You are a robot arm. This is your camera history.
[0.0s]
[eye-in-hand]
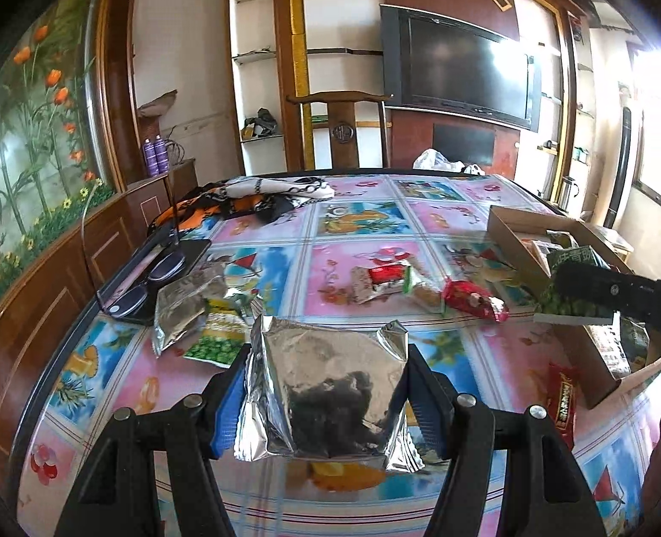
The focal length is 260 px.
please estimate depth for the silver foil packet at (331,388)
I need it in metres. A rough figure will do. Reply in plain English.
About 0.09 metres.

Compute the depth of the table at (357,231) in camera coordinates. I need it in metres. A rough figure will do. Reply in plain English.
It's 0.35 metres away.

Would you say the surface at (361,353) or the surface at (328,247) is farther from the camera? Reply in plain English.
I think the surface at (328,247).

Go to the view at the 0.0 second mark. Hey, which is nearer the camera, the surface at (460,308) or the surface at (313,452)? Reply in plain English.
The surface at (313,452) sits closer.

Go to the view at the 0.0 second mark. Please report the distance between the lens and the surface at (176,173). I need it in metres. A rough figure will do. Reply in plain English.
Depth: 1.25 metres.

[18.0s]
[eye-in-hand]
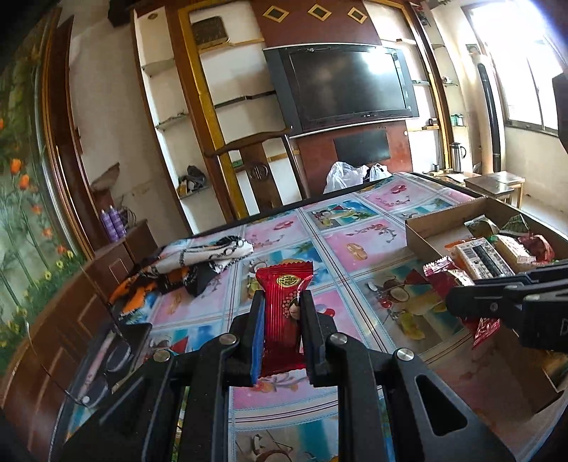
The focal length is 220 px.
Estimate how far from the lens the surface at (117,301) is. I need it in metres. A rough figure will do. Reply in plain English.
It's 0.34 metres away.

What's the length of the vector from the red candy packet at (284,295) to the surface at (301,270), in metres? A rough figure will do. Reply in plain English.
Approximately 0.02 metres.

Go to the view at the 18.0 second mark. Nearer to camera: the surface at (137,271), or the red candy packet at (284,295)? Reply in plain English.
That's the red candy packet at (284,295).

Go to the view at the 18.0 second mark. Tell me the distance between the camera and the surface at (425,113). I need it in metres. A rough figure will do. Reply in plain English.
Somewhere near 1.59 metres.

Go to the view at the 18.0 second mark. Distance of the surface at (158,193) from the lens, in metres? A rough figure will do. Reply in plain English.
Roughly 1.44 metres from the viewpoint.

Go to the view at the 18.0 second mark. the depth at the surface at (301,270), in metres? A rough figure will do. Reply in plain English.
About 0.13 metres from the camera.

